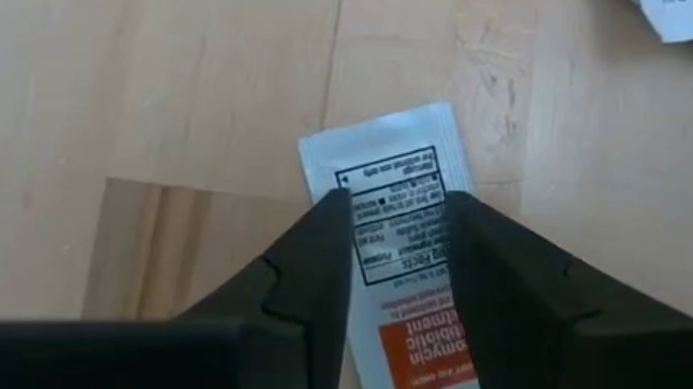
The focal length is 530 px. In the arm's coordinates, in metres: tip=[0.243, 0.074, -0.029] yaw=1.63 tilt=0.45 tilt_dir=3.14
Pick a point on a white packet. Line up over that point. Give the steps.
White packet: at (389, 158)
Where the gripper would land: (398, 206)
Offset right in the picture ≈ -0.001 m
Offset up in the picture ≈ 0.010 m
Picture right, in the arm's axes = (cos(yaw), sin(yaw)) = (cos(1.63), sin(1.63)) = (-0.059, 0.998)
Picture up, in the arm's axes = (-sin(yaw), cos(yaw)) = (-0.998, -0.059)
Move = offset right × picture right + offset up × picture up = -0.001 × (-0.059, 0.998) + 0.010 × (-0.998, -0.059) = (-0.010, -0.002) m
Target = tip + move = (0.243, 0.074) + (-0.010, -0.002) = (0.233, 0.072) m
Length of the move = √((-0.010)² + (-0.002)²) = 0.010 m
Lined up before the move (within 0.02 m)? 0.010 < 0.02, so yes
